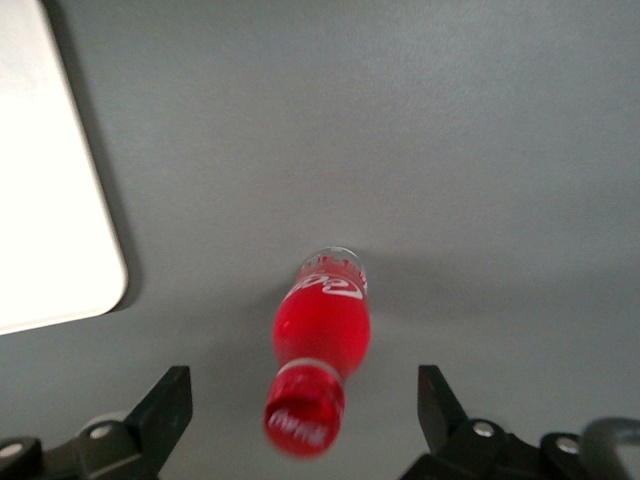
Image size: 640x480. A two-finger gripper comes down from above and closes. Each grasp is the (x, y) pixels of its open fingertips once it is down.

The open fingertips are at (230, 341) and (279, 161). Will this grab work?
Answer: No

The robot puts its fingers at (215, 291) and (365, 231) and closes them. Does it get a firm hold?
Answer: No

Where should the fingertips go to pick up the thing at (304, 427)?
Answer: [[248, 365], [372, 384]]

